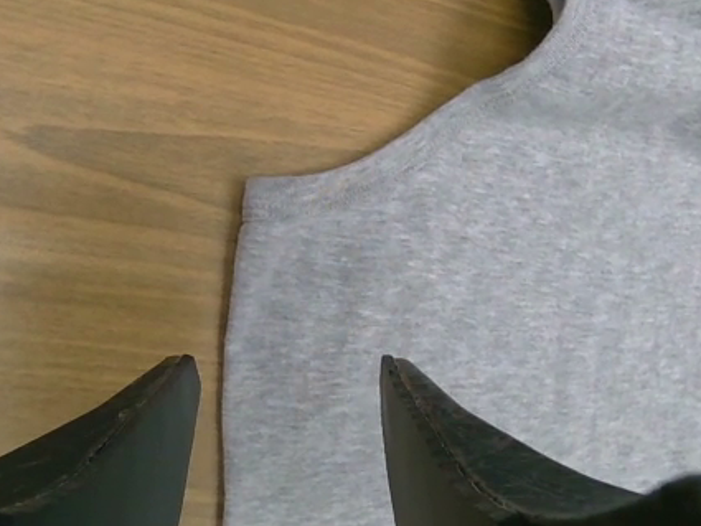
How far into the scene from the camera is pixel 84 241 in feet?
0.697

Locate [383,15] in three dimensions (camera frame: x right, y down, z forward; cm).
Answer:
(1.2, -9.5, 25.4)

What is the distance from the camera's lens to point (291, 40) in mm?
240

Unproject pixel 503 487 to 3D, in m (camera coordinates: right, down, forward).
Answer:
(0.018, 0.026, 0.074)

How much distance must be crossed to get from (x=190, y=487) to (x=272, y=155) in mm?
126

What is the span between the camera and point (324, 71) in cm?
24.5

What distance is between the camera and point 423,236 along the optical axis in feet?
0.859

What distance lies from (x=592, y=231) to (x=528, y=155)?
0.048 m

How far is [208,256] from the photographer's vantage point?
0.229 m

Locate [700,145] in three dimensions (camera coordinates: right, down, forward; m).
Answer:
(0.163, -0.054, 0.313)

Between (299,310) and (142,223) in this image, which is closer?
(142,223)

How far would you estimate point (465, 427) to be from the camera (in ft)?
0.321

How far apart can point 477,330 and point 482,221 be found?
46 millimetres

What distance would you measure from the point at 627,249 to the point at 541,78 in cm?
10.0

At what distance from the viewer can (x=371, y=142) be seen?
0.254 meters

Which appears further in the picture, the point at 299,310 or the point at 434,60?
the point at 434,60

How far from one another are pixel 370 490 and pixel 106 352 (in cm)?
11.7

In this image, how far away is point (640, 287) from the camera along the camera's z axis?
1.014 ft

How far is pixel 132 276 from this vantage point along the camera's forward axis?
0.219 m

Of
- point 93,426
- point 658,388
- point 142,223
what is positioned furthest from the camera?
point 658,388

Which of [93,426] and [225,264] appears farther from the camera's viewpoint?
[225,264]

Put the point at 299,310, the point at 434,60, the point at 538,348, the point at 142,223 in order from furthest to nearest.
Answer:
the point at 538,348 → the point at 434,60 → the point at 299,310 → the point at 142,223
